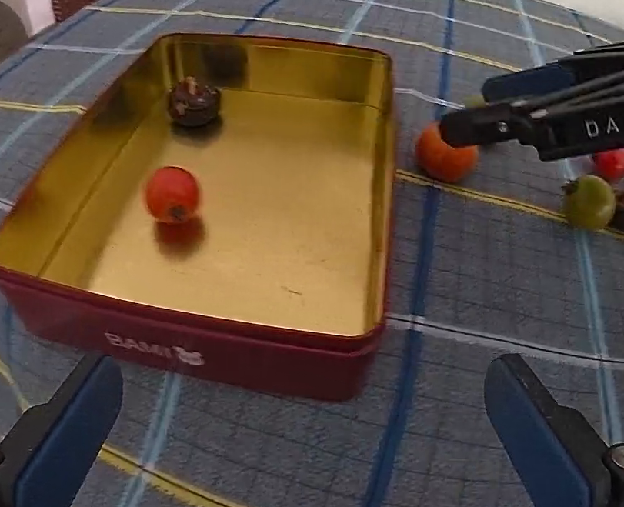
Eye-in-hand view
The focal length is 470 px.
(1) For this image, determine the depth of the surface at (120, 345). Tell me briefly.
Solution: About 19.2 cm.
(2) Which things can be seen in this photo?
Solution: There is an open box, several small round fruits, a checked cloth and parts of a gripper.
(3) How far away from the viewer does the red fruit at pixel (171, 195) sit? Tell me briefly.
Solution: Estimated at 23.8 cm.
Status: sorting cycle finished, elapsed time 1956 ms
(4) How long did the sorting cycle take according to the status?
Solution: The sorting cycle took 1956 ms.
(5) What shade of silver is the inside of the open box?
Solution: It's gold, not silver.
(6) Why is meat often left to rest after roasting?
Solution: Resting helps the meat hold on to its juices when it is sliced.
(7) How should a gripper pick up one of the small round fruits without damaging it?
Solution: Close around its sides gently, with just enough force to stop it rolling or slipping.
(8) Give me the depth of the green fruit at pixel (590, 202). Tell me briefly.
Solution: Estimated at 25.3 cm.
